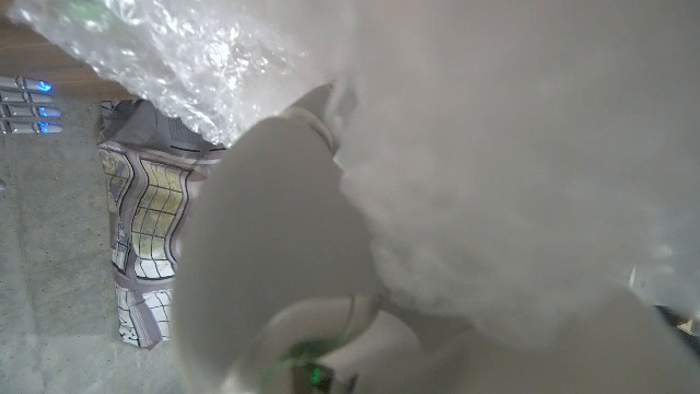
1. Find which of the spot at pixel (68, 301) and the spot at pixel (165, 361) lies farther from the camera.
the spot at pixel (165, 361)
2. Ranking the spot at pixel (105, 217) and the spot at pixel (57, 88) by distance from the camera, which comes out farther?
the spot at pixel (105, 217)
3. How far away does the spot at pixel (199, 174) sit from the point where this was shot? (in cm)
77.8 cm
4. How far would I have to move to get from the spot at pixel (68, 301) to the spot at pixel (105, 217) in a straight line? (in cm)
27.8 cm
